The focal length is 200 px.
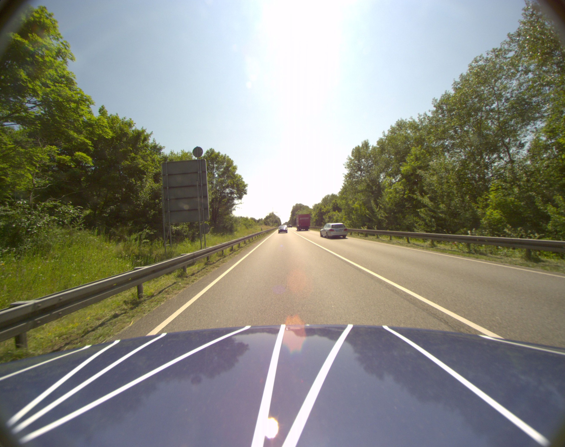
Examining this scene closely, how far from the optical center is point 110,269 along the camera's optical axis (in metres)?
7.30

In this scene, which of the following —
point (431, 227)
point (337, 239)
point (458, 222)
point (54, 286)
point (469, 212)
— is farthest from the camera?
point (337, 239)

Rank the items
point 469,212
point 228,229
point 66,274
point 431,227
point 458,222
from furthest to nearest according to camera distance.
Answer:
point 228,229 → point 431,227 → point 469,212 → point 458,222 → point 66,274

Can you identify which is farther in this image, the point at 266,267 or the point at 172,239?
the point at 172,239

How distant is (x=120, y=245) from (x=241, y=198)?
19521 mm

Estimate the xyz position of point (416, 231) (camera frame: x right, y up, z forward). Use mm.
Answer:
(10496, -421, 15638)

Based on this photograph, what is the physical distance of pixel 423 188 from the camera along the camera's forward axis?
54.9 ft

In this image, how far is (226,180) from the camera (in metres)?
26.7

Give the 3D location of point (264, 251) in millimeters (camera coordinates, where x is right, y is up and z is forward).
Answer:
(-1248, -1616, 12647)

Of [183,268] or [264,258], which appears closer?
[183,268]

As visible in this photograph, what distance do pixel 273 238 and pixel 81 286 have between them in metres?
18.0

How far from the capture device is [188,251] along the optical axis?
1151cm

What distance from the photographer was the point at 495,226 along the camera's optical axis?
9.96 metres

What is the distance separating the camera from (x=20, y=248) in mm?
6161

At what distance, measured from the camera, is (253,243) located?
17.6 metres

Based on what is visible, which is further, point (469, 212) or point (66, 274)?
point (469, 212)

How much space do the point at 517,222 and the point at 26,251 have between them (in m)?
20.1

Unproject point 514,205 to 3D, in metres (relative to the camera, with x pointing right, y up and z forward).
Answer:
(12.88, 1.10, 11.07)

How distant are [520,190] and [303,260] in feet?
36.4

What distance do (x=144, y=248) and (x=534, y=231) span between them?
63.3 feet

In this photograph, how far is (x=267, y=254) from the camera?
11308 mm

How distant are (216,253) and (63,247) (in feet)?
16.7

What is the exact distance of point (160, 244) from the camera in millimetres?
11582
